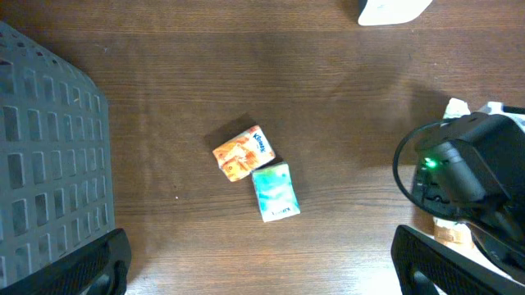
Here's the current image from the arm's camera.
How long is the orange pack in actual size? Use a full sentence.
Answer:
Measured end to end, the orange pack is approximately 7.5 cm.
